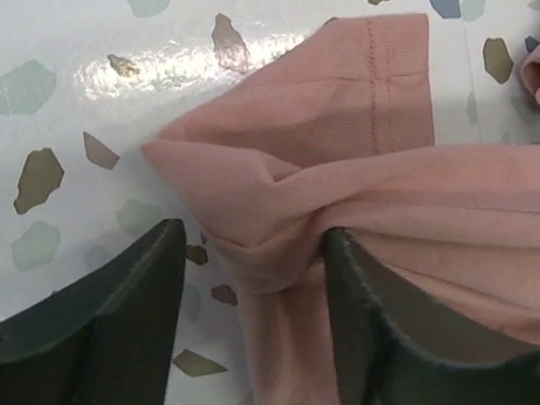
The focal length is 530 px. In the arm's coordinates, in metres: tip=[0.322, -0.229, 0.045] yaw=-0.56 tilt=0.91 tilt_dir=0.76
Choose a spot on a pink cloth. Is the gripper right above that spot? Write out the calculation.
Pink cloth: at (382, 114)
Spot straight below the gripper: (252, 233)
Error right in the picture: about 0.057 m
Error up in the picture: about 0.037 m
Picture right, in the arm's axes = (cos(yaw), sin(yaw)) = (cos(-0.56), sin(-0.56)) = (0.847, -0.531)
Picture up, in the arm's axes = (-sin(yaw), cos(yaw)) = (0.531, 0.847)
Move = error right * picture right + error up * picture up = 0.057 * (0.847, -0.531) + 0.037 * (0.531, 0.847) = (0.068, 0.001) m
New position = tip + move = (0.322, -0.229) + (0.068, 0.001) = (0.390, -0.228) m
Distance to move = sqrt(0.068^2 + 0.001^2) = 0.068 m
Lined up (within 0.02 m)? 0.068 >= 0.02, so no
